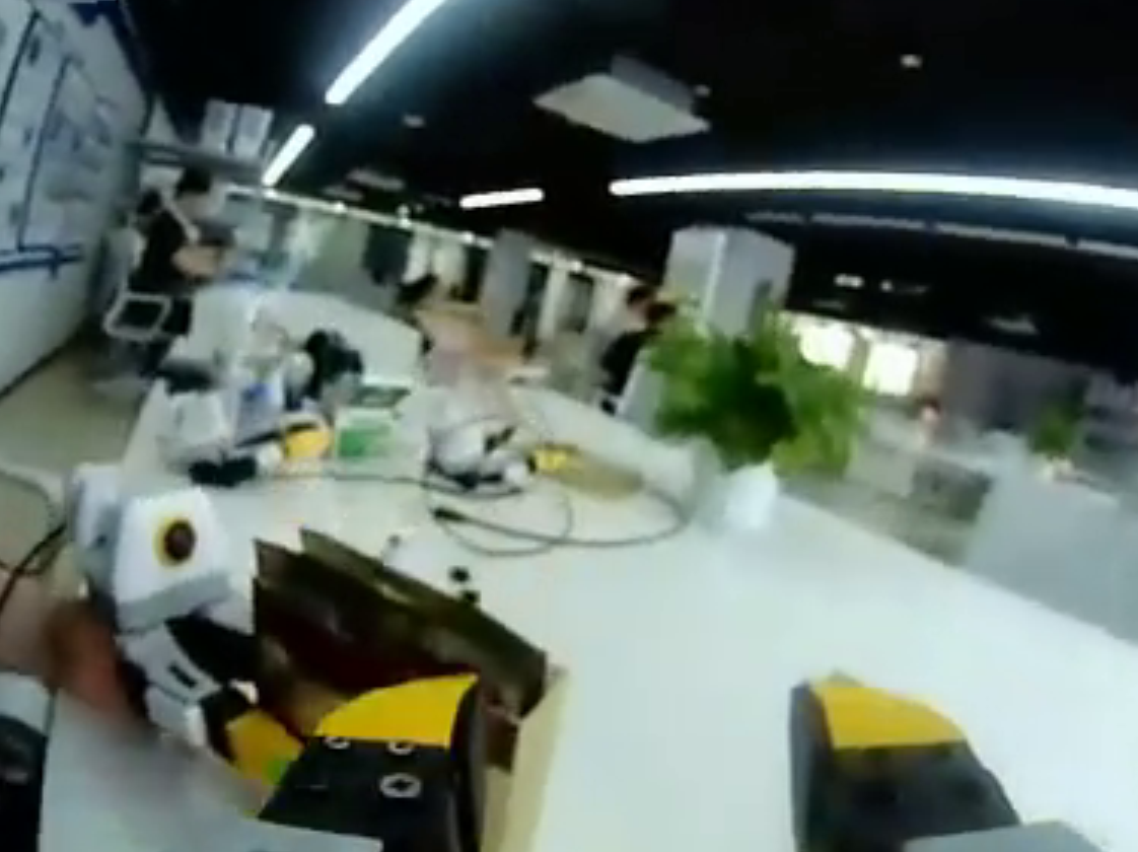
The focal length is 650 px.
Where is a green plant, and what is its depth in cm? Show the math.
Pixel: (743, 394)
Edge pixels: (757, 327), (757, 464)
Size in the image = 464 - 327 = 137 px
Physical size ≈ 20.5 cm
Distance = focal length * physical size / size in the image = 650 * 20.5 / 137 = 97.3 cm
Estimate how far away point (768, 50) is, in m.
3.165
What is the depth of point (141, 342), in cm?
310.5
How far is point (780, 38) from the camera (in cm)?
299.9
